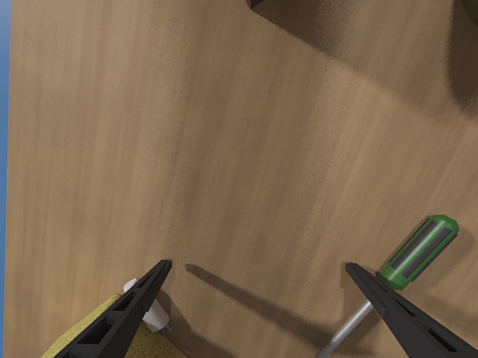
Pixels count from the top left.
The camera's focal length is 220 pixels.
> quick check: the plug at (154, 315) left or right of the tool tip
left
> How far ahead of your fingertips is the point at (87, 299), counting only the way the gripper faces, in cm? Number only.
0.8
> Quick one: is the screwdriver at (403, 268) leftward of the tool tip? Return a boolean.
false
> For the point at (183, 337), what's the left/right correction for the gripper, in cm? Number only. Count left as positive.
+4.6
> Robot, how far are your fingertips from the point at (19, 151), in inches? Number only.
5.5
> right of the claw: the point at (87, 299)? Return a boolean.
false
